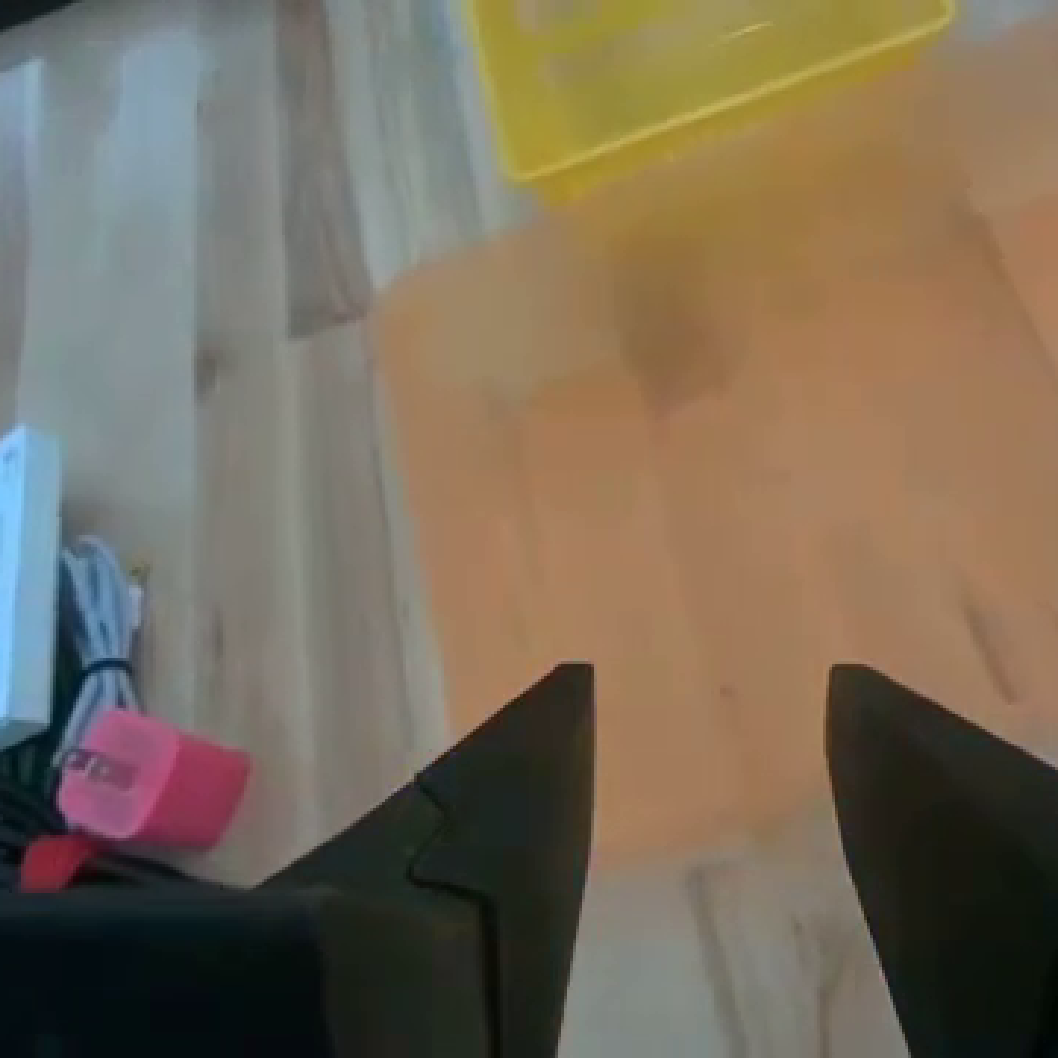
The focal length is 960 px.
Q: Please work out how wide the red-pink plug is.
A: About 0.034 m.
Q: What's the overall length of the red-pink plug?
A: About 0.051 m.
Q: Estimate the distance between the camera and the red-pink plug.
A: About 0.277 m.
